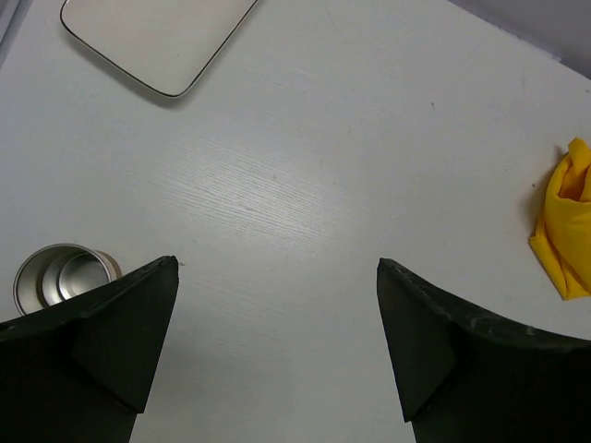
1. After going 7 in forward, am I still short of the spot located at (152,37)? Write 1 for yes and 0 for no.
1
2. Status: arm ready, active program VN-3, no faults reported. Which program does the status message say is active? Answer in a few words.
Program VN-3
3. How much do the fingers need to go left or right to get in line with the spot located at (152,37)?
6.3 in left
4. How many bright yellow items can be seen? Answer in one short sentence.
There is one bright yellow item.
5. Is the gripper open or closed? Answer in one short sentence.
The gripper is open.
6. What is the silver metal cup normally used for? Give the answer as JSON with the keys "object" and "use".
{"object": "silver metal cup", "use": "holding drinks"}
